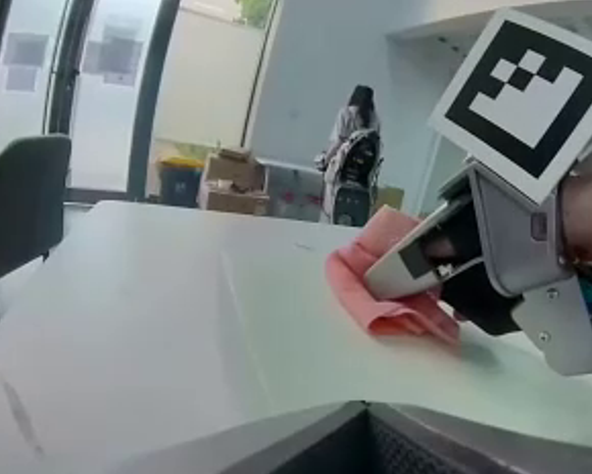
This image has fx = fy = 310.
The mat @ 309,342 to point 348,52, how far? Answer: About 135.0 in, straight-line.
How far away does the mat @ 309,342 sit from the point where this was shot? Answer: About 9.9 in.
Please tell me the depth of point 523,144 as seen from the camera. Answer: Around 3.7 in.
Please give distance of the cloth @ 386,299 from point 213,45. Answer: Close to 131.0 in.
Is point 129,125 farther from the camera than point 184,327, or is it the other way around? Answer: Looks like point 129,125.
